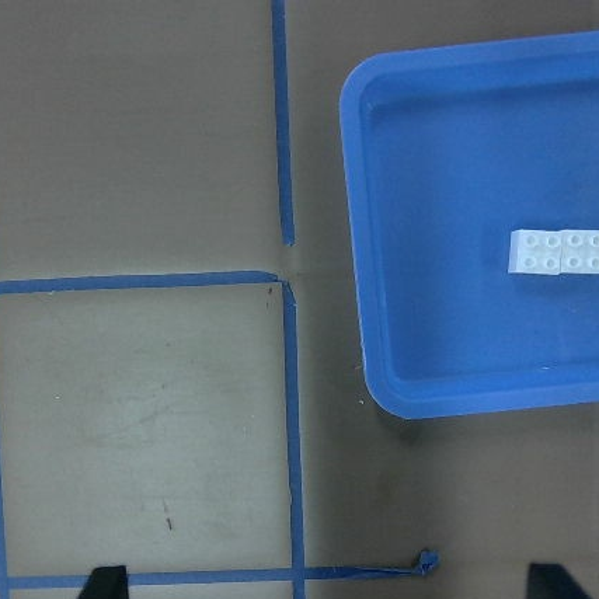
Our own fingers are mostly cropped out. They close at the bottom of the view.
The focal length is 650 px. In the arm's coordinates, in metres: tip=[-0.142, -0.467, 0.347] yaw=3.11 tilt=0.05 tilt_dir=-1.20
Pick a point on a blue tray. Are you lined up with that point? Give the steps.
Blue tray: at (474, 143)
Going straight down, the gripper lands at: (304, 383)
Offset right in the image ≈ 0.131 m
Offset up in the image ≈ 0.185 m
Image right, in the arm's axes = (cos(yaw), sin(yaw)) = (cos(3.11), sin(3.11)) = (-1.000, 0.032)
Image up, in the arm's axes = (-sin(yaw), cos(yaw)) = (-0.032, -1.000)
Move = offset right · image right + offset up · image up = 0.131 · (-1.000, 0.032) + 0.185 · (-0.032, -1.000) = (-0.137, -0.181) m
Goal = tip + move = (-0.142, -0.467) + (-0.137, -0.181) = (-0.279, -0.648) m
Distance to move = √((-0.137)² + (-0.181)²) = 0.227 m
Lined up (within 0.02 m)? 0.227 ≥ 0.02, so no
